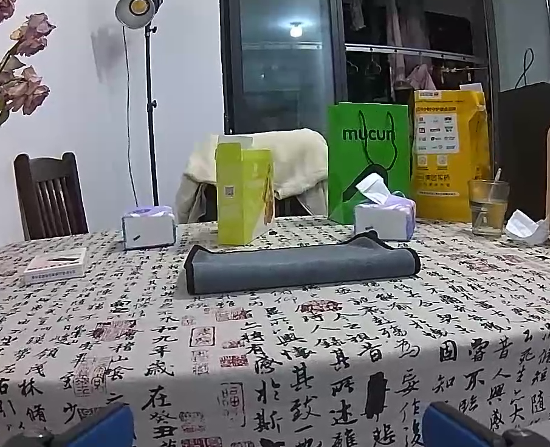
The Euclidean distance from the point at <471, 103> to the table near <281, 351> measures 82.0 cm.
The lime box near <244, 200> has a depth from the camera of 79.7 cm.
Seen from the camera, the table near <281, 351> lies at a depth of 36.1 cm.
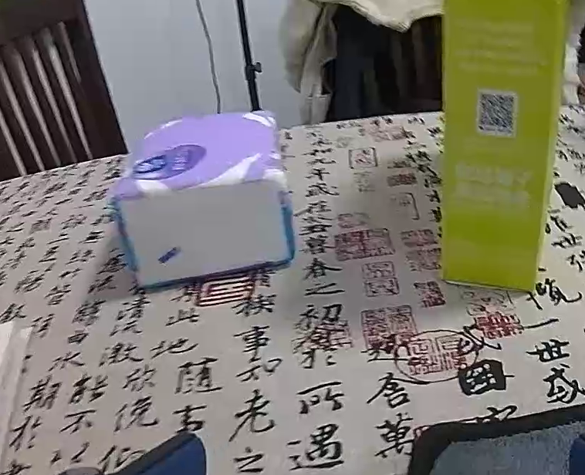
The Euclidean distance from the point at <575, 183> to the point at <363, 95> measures 88.6 cm.
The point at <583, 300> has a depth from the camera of 26.6 cm.
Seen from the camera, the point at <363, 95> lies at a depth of 123.0 cm.
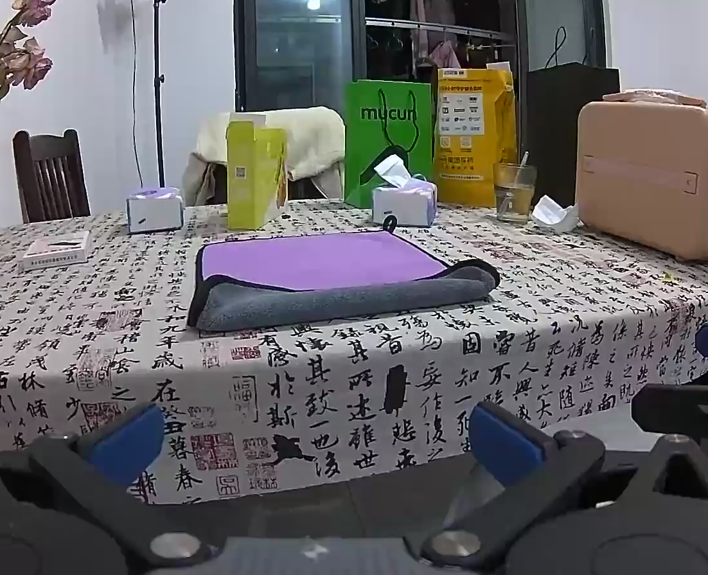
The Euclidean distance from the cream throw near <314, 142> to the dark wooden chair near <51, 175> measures 94.6 cm.
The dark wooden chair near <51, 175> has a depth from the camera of 114.6 cm.
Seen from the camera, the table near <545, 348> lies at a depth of 41.1 cm.
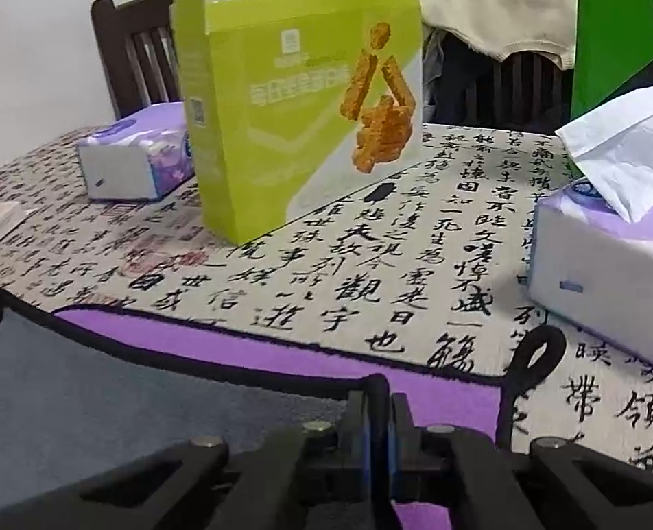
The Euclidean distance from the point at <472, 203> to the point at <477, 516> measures 34.6 cm.
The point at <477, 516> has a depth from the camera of 6.1 cm.
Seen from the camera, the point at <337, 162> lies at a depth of 39.5 cm.
